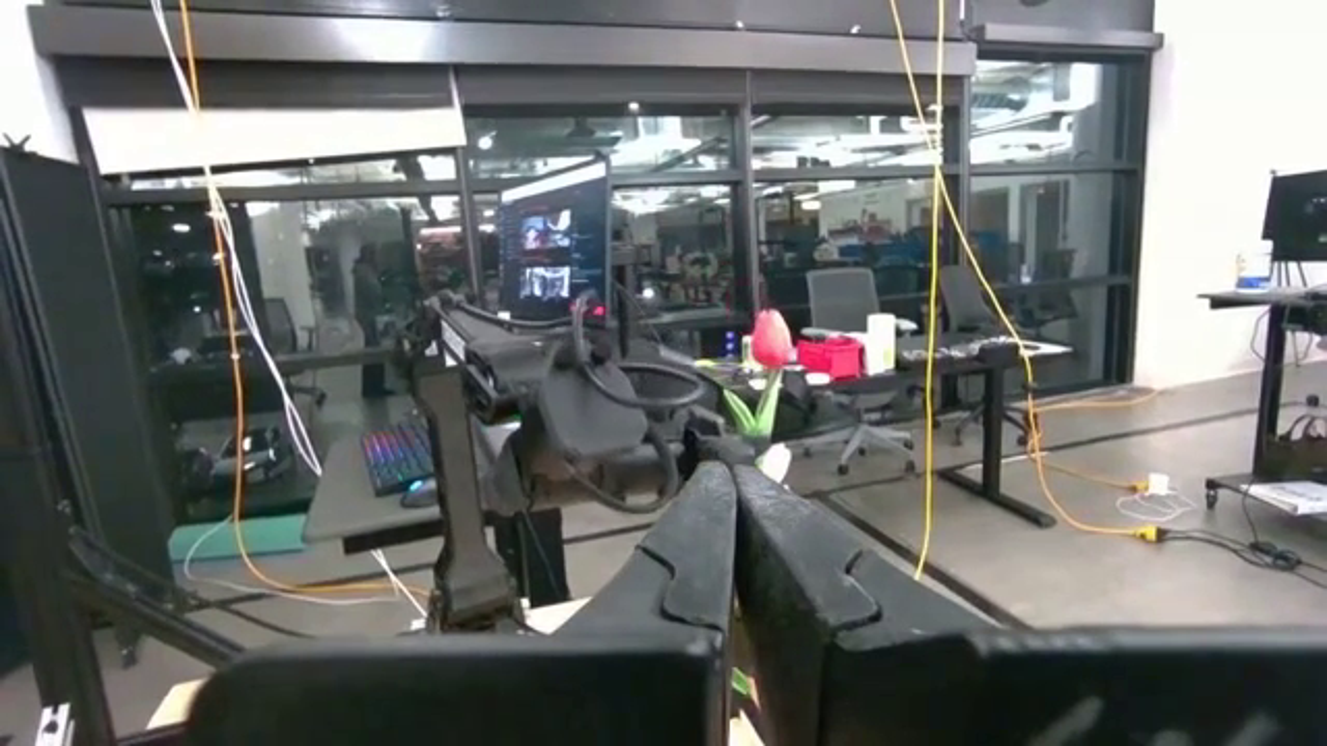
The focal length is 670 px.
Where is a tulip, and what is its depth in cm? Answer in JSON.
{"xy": [772, 340], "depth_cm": 55.1}
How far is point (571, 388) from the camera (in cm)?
39.7
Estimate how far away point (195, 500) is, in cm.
324.2
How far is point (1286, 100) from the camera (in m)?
4.502
